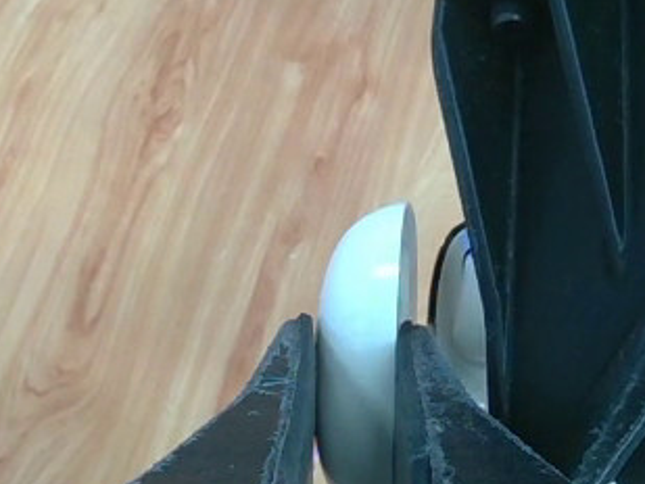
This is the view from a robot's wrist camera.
The distance between the lens and pixel column 220, row 447 is 3.7 in.
The depth of pixel column 322, row 134 is 22.3 in.
From the camera's viewpoint, the farther of pixel column 583, row 482 and pixel column 213, row 386 is pixel column 213, row 386.
The camera is separated from pixel column 504, row 386 by 5.1 in.
